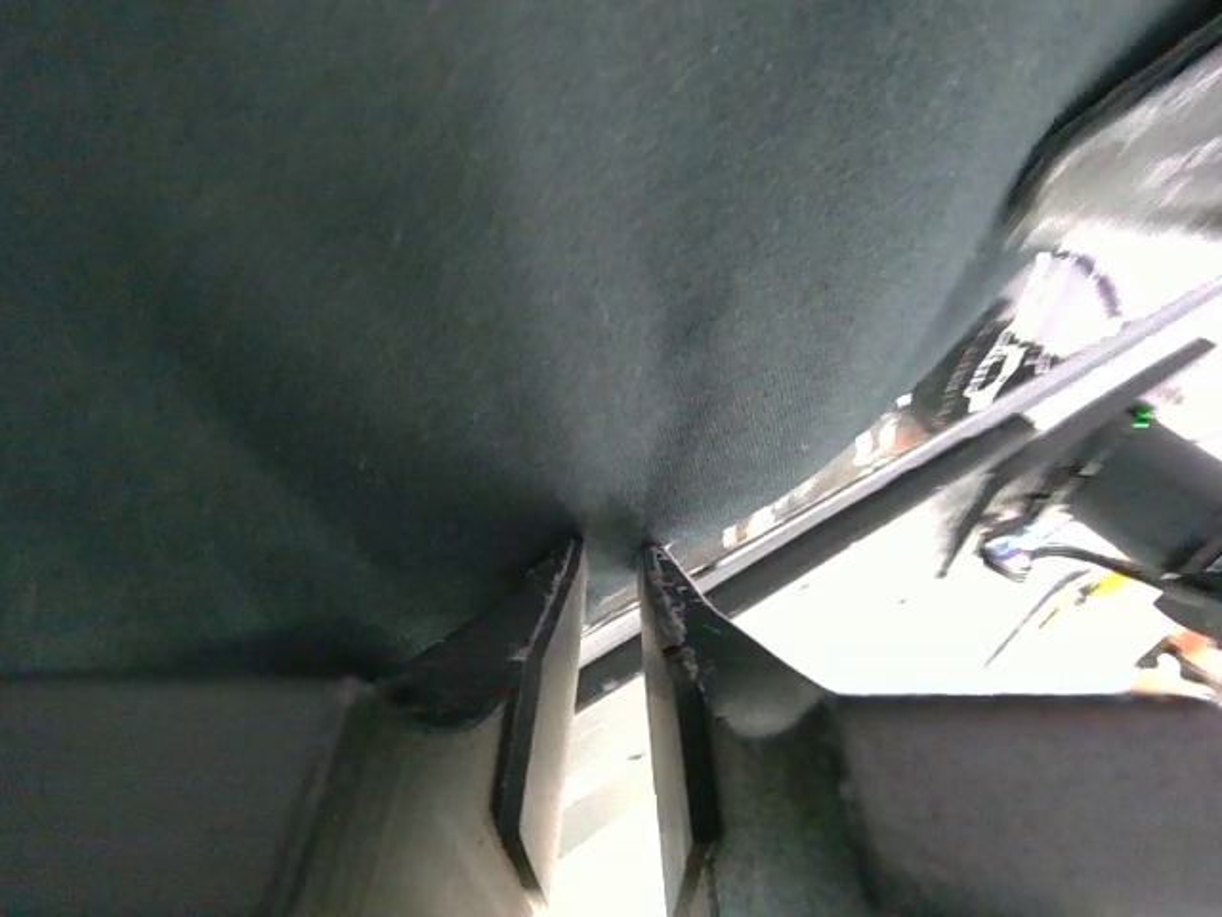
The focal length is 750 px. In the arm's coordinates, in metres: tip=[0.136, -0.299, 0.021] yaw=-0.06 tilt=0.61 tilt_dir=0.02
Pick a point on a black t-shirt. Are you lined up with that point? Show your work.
Black t-shirt: at (478, 268)
Where the gripper would land, going straight down: (589, 543)
Error right in the picture ≈ -0.015 m
Error up in the picture ≈ 0.068 m
Picture right, in the arm's axes = (cos(yaw), sin(yaw)) = (cos(-0.06), sin(-0.06)) = (0.998, -0.060)
Picture up, in the arm's axes = (-sin(yaw), cos(yaw)) = (0.060, 0.998)
Move = error right × picture right + error up × picture up = -0.015 × (0.998, -0.060) + 0.068 × (0.060, 0.998) = (-0.011, 0.069) m
Target = tip + move = (0.136, -0.299) + (-0.011, 0.069) = (0.125, -0.230) m
Length of the move = √((-0.011)² + 0.069²) = 0.070 m
Lined up (within 0.02 m)? 0.070 ≥ 0.02, so no
